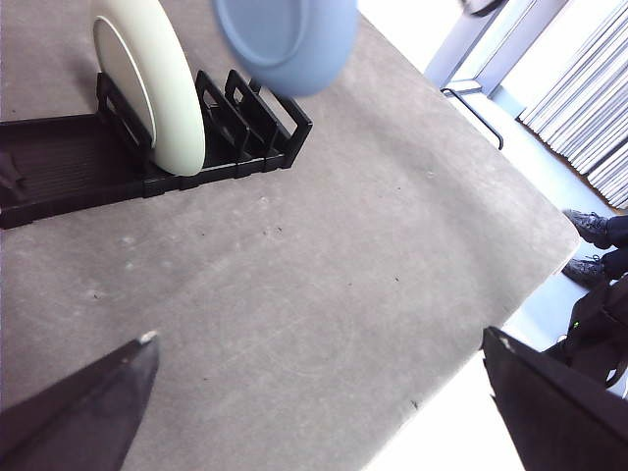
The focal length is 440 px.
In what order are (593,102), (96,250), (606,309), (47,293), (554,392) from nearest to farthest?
(554,392) < (47,293) < (96,250) < (606,309) < (593,102)

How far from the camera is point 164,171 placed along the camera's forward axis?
476 mm

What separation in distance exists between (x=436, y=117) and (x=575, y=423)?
0.910m

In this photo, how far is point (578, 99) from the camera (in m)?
3.069

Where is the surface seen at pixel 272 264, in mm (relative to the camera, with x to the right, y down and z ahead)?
(-55, 32, 498)

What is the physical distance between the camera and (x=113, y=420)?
0.330 ft

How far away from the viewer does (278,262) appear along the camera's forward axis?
0.503 metres

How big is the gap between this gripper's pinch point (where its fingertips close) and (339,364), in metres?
0.349

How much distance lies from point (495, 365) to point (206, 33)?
30.05 inches

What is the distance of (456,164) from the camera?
842 mm

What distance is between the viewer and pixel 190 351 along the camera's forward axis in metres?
0.398

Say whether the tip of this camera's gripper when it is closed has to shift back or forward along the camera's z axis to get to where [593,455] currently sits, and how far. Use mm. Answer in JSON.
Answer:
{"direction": "back", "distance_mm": 45}

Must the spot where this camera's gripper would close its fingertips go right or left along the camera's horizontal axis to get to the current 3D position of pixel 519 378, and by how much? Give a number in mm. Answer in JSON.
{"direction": "right", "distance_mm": 43}

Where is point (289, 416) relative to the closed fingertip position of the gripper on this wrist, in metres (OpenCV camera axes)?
(-0.029, 0.133, 0.278)

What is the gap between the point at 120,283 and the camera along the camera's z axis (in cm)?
41.0

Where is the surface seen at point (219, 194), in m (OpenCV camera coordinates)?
(-0.122, -0.049, 0.531)

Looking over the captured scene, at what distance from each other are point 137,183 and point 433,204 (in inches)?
17.87

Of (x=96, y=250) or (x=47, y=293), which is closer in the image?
(x=47, y=293)

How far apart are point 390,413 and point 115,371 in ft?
1.295

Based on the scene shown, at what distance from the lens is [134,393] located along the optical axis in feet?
0.358

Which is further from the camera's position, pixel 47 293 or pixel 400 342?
pixel 400 342

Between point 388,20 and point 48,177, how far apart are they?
3.716ft

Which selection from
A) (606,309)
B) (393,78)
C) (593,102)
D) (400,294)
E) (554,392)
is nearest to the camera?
(554,392)

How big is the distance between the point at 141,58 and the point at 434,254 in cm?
45.1

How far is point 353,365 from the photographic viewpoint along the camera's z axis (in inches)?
18.24

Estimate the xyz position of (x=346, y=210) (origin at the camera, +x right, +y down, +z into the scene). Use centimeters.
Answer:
(3.5, -3.6, 61.8)

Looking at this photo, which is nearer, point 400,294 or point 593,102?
point 400,294
